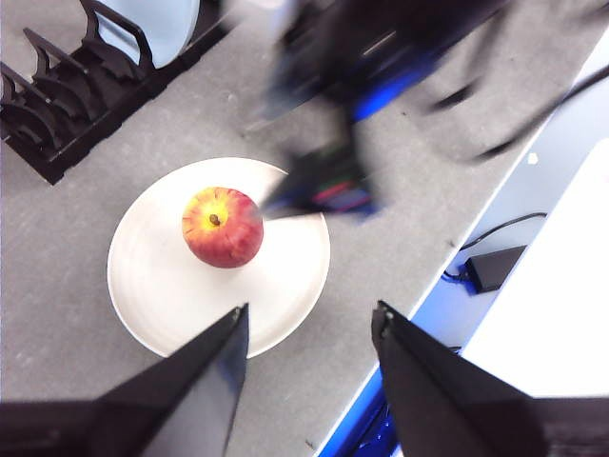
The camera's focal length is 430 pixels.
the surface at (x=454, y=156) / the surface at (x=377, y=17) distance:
283 mm.
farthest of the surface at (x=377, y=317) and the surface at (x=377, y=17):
The surface at (x=377, y=17).
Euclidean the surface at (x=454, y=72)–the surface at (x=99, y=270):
434 mm.
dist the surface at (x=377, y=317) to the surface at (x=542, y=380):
324 mm.
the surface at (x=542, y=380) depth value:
373 mm.
